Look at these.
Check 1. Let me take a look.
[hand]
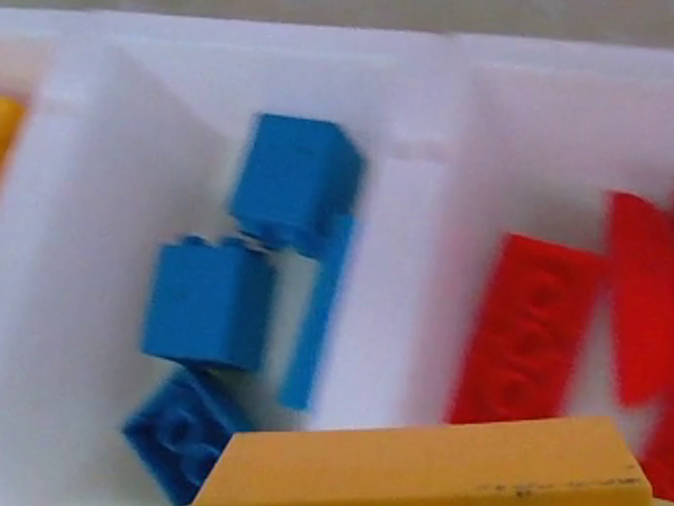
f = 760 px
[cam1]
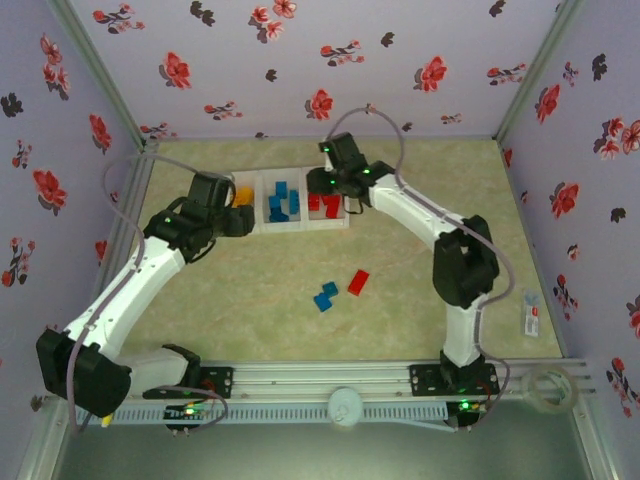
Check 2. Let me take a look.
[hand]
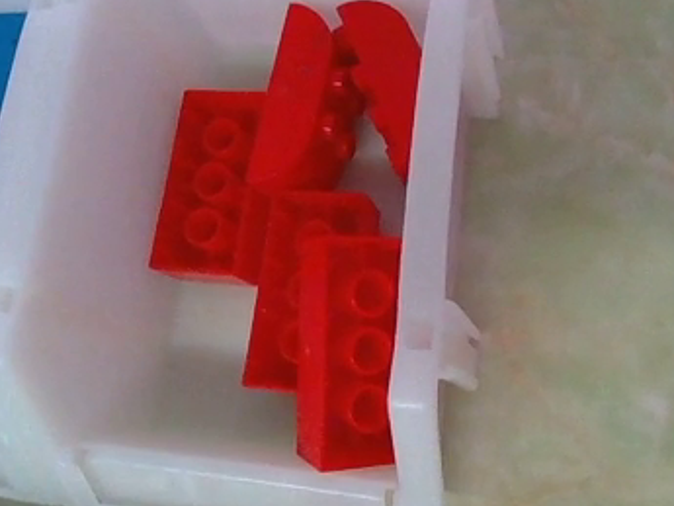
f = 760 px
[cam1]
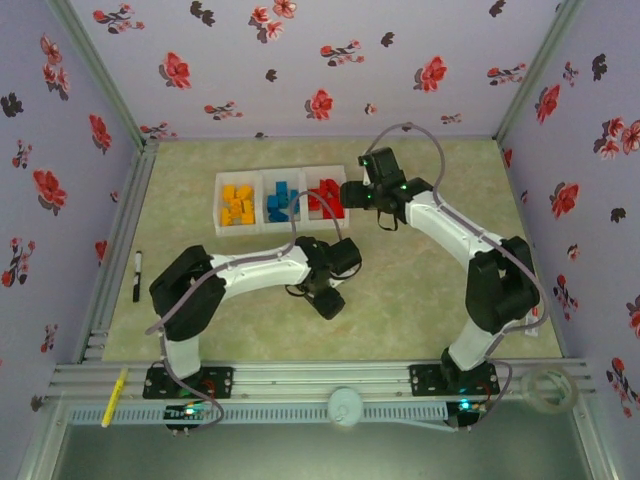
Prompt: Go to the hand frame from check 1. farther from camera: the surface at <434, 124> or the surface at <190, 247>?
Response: the surface at <190, 247>

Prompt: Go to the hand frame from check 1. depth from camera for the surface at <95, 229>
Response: 0.257 m

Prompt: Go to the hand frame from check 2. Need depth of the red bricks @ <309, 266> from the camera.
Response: 0.218 m

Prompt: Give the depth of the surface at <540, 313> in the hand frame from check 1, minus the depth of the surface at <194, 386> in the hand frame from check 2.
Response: -0.041 m

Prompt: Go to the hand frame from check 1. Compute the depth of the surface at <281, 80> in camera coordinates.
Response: 0.241 m

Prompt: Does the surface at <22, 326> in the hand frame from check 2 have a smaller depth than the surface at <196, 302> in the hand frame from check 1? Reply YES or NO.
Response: YES

